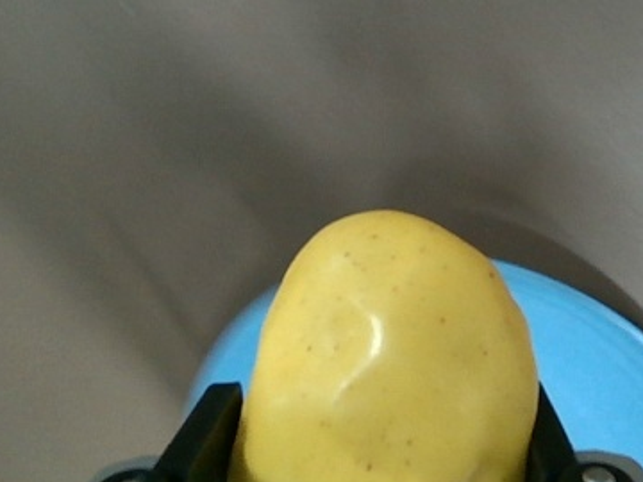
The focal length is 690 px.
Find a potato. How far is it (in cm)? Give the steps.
Pixel: (392, 402)
Edges: (252, 384), (530, 434)
Apparent size = √((530 - 252)² + (434 - 384)²) = 282 px
True size ≈ 5.5 cm
Depth = focal length · true size / apparent size = 690 · 5.5 / 282 = 13.5 cm
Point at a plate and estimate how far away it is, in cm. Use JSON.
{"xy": [622, 397], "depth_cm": 21.9}
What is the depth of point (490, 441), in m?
0.13
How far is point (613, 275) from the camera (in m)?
0.22
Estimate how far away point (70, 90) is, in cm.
26.9
